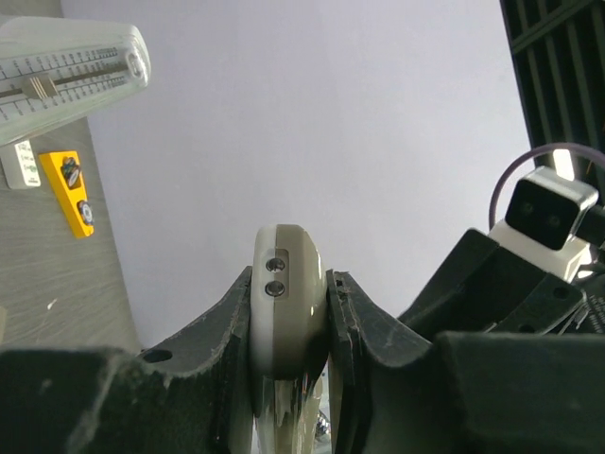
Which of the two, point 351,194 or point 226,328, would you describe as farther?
point 351,194

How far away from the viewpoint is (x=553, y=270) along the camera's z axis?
253 millimetres

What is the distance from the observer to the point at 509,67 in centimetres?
91.5

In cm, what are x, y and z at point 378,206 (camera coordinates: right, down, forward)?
(16.3, -4.3, 87.3)

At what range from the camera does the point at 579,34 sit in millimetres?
1956

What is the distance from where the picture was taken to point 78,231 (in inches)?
23.24

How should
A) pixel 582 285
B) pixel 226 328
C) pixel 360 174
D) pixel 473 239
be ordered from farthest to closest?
1. pixel 360 174
2. pixel 582 285
3. pixel 473 239
4. pixel 226 328

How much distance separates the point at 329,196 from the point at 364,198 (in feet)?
0.249

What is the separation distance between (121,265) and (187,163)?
0.238m

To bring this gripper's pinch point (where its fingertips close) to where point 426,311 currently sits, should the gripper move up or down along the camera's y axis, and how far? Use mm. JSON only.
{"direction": "down", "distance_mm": 30}

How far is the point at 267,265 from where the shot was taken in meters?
0.113

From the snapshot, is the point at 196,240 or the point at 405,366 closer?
the point at 405,366

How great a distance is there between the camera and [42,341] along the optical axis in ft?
1.464

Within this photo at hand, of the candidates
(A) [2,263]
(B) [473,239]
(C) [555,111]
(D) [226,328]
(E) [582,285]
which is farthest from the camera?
(C) [555,111]

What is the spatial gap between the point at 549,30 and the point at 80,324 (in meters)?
2.436

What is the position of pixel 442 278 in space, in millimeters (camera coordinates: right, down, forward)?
(88, 32, 253)

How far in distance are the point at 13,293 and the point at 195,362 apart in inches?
17.38

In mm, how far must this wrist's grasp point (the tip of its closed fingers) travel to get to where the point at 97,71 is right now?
238

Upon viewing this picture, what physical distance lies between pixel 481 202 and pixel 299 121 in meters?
0.442

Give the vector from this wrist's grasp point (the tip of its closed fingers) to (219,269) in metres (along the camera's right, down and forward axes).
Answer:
(-0.165, 0.066, 0.678)

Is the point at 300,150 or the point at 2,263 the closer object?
the point at 2,263

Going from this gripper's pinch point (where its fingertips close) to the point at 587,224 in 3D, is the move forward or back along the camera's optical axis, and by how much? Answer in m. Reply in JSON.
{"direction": "forward", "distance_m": 0.097}

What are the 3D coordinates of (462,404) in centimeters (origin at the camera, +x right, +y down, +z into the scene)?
(1.3, 1.5, 3.4)

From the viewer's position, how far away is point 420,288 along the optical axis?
883 millimetres

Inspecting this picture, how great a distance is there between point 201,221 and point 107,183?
19.6 centimetres

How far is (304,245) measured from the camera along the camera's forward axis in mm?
118

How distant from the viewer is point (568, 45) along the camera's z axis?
2.108 metres
